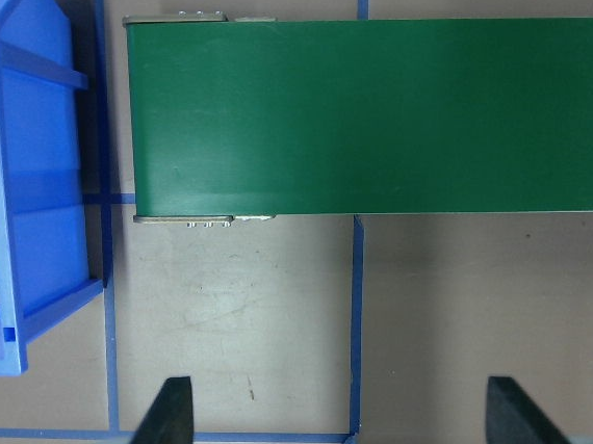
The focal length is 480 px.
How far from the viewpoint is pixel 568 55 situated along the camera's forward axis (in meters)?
0.368

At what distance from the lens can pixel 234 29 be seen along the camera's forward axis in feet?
1.217

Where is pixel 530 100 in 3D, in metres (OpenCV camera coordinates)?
(0.183, -0.096, 0.373)

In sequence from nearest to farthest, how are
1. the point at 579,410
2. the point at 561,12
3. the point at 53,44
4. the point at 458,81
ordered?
the point at 458,81 < the point at 53,44 < the point at 561,12 < the point at 579,410

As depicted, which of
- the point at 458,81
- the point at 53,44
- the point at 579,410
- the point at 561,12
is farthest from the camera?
the point at 579,410

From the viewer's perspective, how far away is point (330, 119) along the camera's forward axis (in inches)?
14.89

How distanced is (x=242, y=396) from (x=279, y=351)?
0.059m

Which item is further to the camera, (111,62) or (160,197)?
(111,62)

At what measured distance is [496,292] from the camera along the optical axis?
1.514ft

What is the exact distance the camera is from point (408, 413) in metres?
0.479

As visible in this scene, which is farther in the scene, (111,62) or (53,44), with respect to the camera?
(111,62)

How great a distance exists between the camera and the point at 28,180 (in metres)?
0.365

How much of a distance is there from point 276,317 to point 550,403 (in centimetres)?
28.5

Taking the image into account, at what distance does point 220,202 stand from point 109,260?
0.498 ft

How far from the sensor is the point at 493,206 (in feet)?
1.256

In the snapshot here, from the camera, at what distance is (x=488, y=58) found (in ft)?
1.213

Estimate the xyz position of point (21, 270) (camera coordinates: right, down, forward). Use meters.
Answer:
(-0.199, 0.035, 0.353)

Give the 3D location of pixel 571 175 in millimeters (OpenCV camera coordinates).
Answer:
(219, -37, 379)

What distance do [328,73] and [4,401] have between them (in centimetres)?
44.9

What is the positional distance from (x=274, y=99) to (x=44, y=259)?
0.222 metres

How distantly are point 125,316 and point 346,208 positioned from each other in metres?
0.248

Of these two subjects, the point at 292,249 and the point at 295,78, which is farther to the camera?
the point at 292,249

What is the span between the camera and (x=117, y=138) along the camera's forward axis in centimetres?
45.3
